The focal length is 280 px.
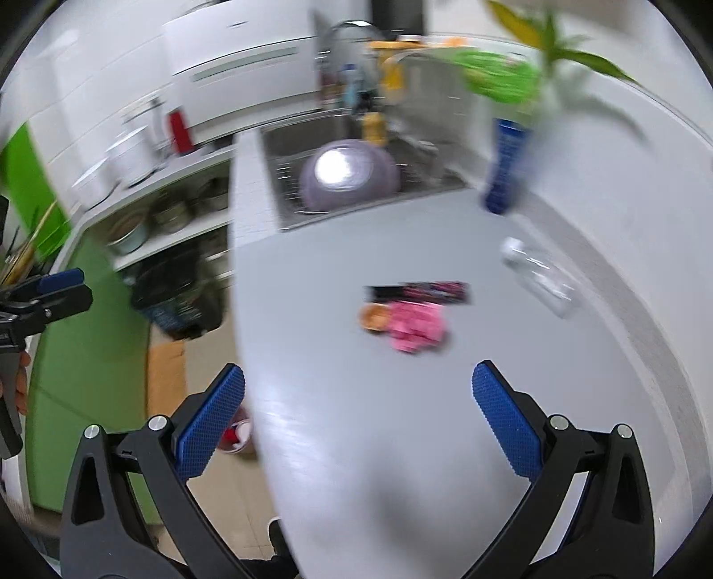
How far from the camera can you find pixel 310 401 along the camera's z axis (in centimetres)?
27.2

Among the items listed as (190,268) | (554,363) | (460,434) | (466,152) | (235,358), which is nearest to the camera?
(460,434)

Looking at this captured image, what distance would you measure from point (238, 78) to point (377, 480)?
45.85 inches

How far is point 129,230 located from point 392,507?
1631 mm

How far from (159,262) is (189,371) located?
577 millimetres

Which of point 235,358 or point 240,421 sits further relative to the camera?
point 235,358

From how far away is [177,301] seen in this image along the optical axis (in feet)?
3.495

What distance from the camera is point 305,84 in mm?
832

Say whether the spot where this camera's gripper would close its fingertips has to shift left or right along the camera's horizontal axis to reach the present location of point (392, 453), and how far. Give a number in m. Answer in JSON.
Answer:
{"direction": "right", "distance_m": 0.035}

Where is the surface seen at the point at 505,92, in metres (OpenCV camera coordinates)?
(0.234, -0.309, 0.298)

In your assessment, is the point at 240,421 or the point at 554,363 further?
the point at 240,421

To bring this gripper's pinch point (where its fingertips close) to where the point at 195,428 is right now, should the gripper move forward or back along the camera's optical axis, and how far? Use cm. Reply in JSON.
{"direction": "back", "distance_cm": 6.4}

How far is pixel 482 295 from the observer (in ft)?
1.133

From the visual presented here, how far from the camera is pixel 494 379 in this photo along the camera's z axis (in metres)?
0.090

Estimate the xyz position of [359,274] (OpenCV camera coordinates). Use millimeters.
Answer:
(5, -21, 381)

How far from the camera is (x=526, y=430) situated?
64 millimetres

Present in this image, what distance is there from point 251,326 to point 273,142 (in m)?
0.875

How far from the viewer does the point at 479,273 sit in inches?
14.56

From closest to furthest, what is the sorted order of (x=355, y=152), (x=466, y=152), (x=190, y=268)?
1. (x=355, y=152)
2. (x=466, y=152)
3. (x=190, y=268)

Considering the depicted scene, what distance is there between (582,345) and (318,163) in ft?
1.851

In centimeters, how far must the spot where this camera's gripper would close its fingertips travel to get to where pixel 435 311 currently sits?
17.2

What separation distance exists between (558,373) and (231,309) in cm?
146.9

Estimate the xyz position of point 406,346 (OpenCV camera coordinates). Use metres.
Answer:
(0.055, 0.063, 0.292)

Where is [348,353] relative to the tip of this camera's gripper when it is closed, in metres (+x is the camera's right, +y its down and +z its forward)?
(-0.010, 0.037, 0.176)

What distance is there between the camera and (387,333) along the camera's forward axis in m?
0.319

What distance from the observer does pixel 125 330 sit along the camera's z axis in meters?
1.048

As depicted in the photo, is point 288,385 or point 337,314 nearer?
point 288,385
